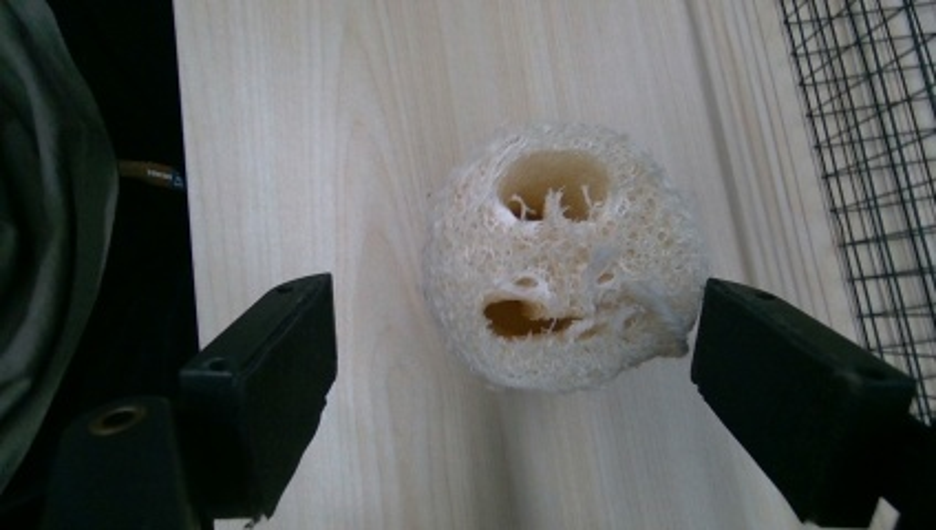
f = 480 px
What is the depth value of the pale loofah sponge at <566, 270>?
10.3 centimeters
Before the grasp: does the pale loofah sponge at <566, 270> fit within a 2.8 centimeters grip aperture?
no
